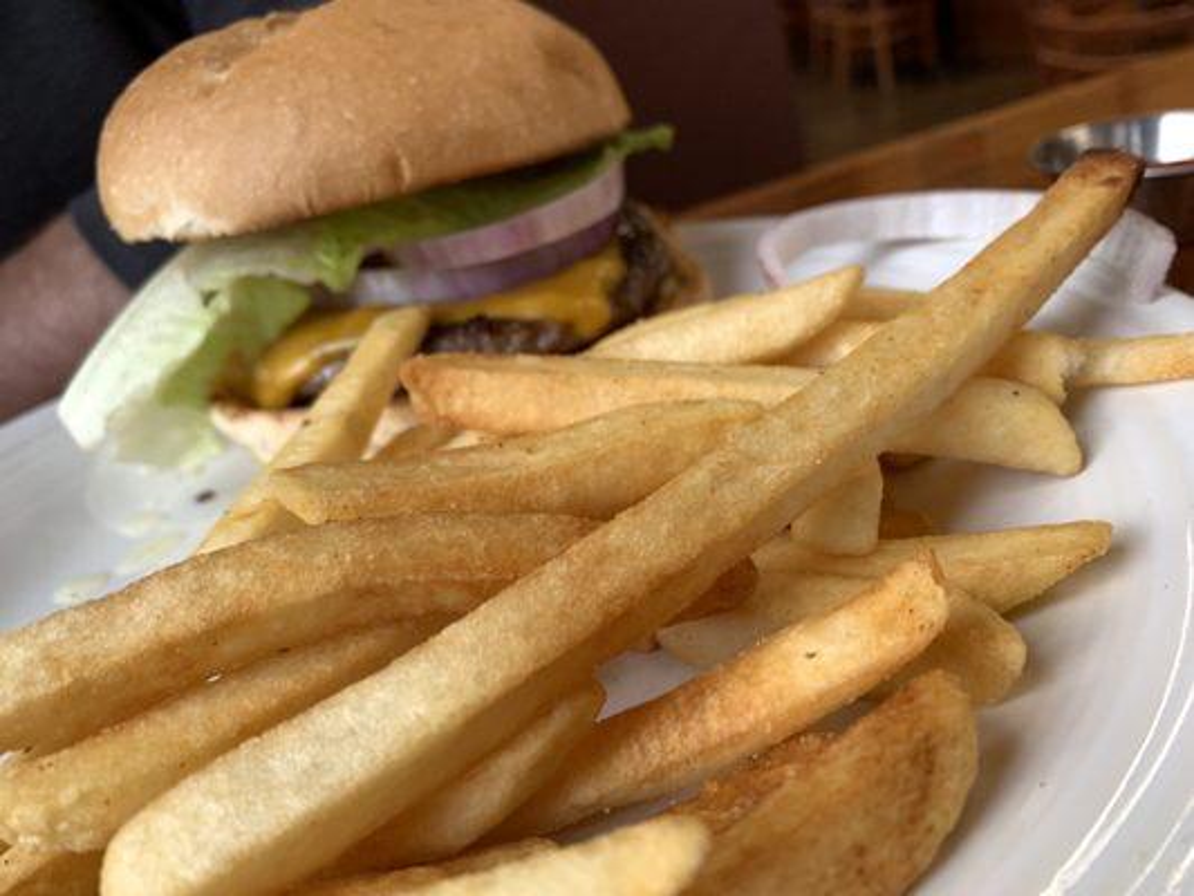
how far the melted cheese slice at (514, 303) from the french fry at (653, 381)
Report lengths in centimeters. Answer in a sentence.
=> The segment joining the melted cheese slice at (514, 303) and the french fry at (653, 381) has a length of 9.3 cm.
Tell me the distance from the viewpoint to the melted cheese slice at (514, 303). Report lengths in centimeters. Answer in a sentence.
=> The distance between the lens and the melted cheese slice at (514, 303) is 39.1 cm.
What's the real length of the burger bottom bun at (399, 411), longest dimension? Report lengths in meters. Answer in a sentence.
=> The estimated length of the burger bottom bun at (399, 411) is 0.103 m.
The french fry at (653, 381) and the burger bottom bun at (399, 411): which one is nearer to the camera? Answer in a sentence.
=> Between the french fry at (653, 381) and the burger bottom bun at (399, 411), the one more in the foreground is the french fry.
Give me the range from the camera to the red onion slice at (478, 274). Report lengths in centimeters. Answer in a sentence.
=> The z-distance from the camera to the red onion slice at (478, 274) is 39.6 cm.
